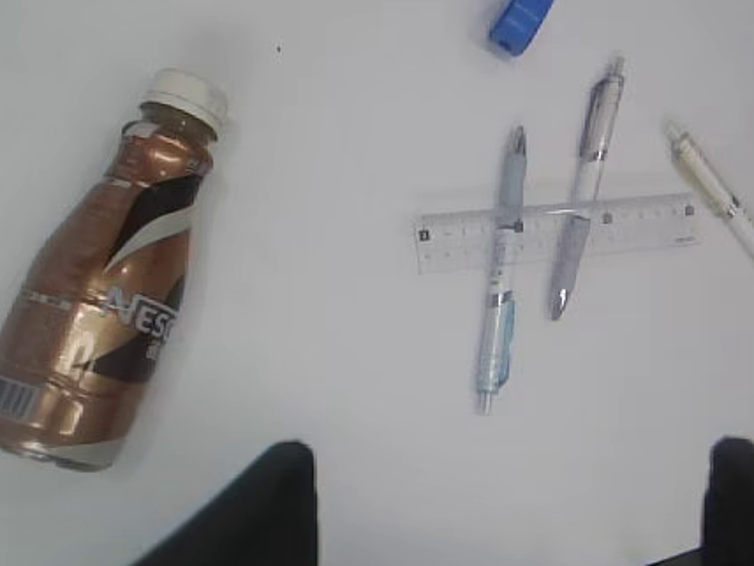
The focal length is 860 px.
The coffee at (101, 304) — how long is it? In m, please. It comes to about 0.163 m.
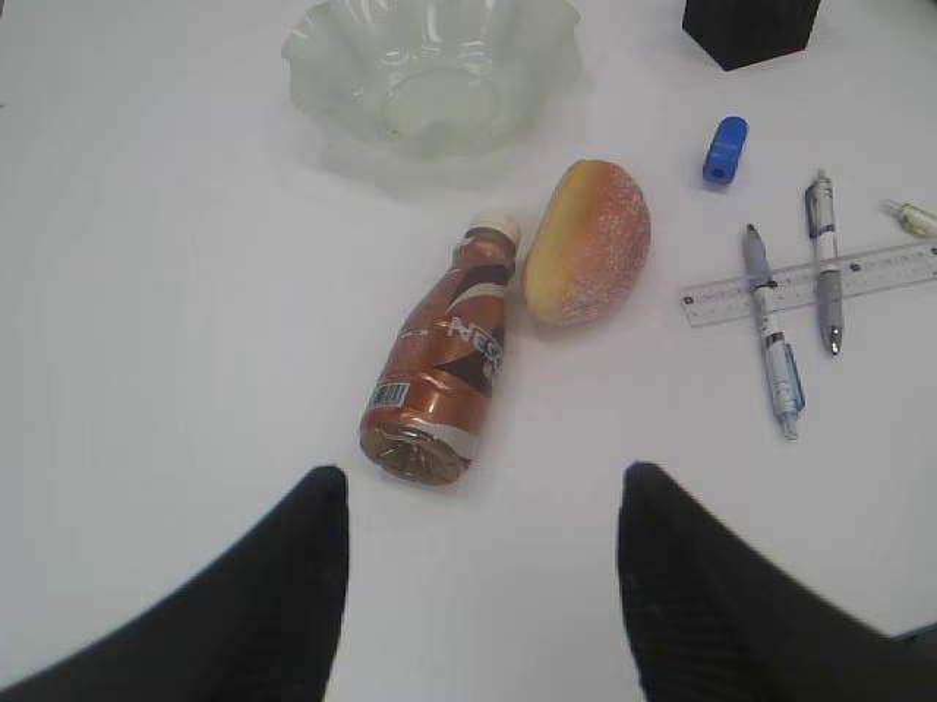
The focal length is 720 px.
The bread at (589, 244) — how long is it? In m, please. It comes to about 0.101 m.
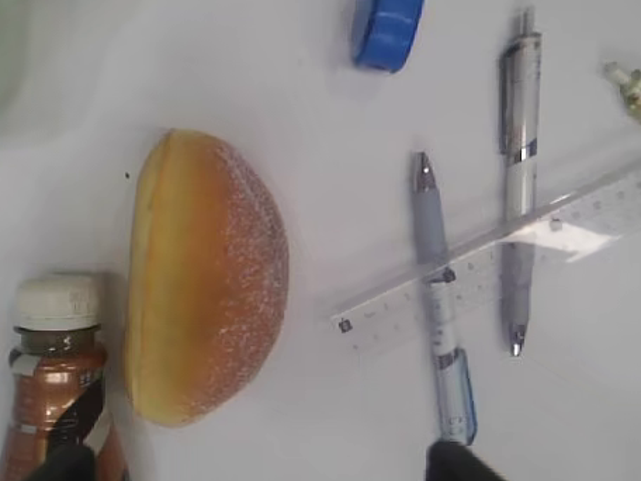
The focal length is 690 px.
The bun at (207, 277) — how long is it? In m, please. It comes to about 0.105 m.
